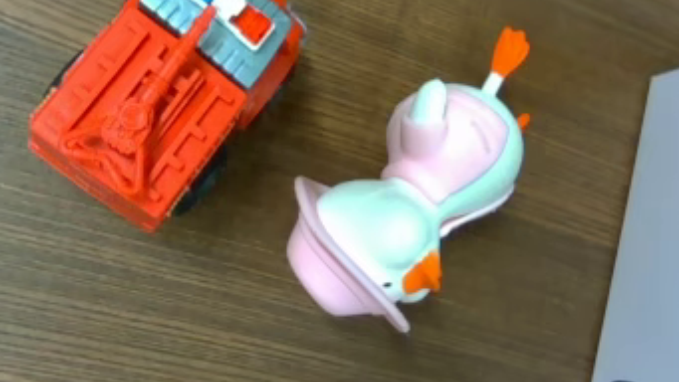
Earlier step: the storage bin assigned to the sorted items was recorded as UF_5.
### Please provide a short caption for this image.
Toy truck and duck on a wooden surface

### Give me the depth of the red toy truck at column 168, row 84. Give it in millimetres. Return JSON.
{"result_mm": 176}

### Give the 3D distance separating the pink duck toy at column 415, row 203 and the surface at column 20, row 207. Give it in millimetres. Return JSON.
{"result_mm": 141}

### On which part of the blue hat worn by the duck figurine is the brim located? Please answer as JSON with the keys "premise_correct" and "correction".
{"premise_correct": false, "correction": "The hat worn by the duck figurine is pink, not blue."}

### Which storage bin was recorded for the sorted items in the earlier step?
The recorded storage bin was UF_5.

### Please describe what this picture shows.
The picture shows a red toy truck and a pastel duck figurine wearing a hat, lying on a brown wood-grain surface with a plain pale object at the right edge.

